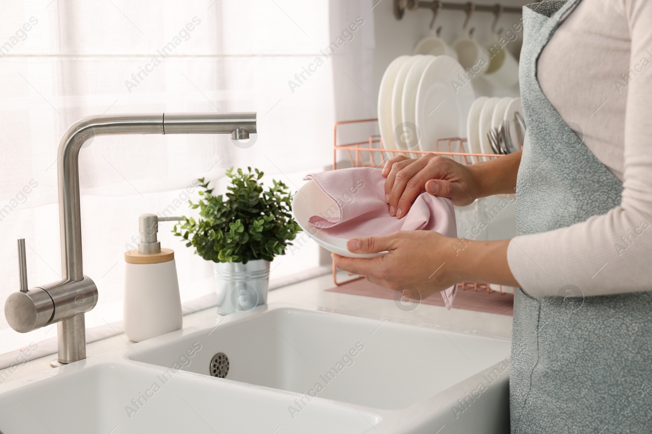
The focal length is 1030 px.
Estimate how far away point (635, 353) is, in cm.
120.2
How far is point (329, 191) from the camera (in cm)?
137.7
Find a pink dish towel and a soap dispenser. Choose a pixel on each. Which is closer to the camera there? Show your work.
Pink dish towel: pixel (373, 210), depth ≈ 138.7 cm
Soap dispenser: pixel (150, 286), depth ≈ 158.6 cm
Compare the depths: 138.7 < 158.6
Answer: pink dish towel
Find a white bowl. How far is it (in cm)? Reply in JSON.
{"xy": [318, 206], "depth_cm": 138.2}
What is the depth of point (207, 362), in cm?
159.7
